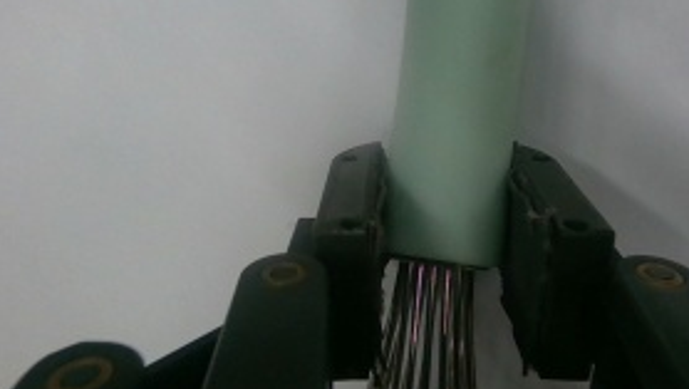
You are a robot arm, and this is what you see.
The camera sees the spot at pixel (115, 350) at a depth of 0.065 m.
The nearer to the camera, of the spot at pixel (38, 219) and the spot at pixel (355, 286), is the spot at pixel (355, 286).
The range from the camera to the spot at pixel (68, 162) is 0.140 m.
Going straight from the spot at pixel (355, 286) to the spot at pixel (509, 23) covers 0.048 m.
The z-distance from the camera to the spot at pixel (432, 13) is 0.085 m.
The spot at pixel (509, 23) is at a depth of 0.084 m.
The spot at pixel (174, 325) appears at a camera distance of 0.131 m.
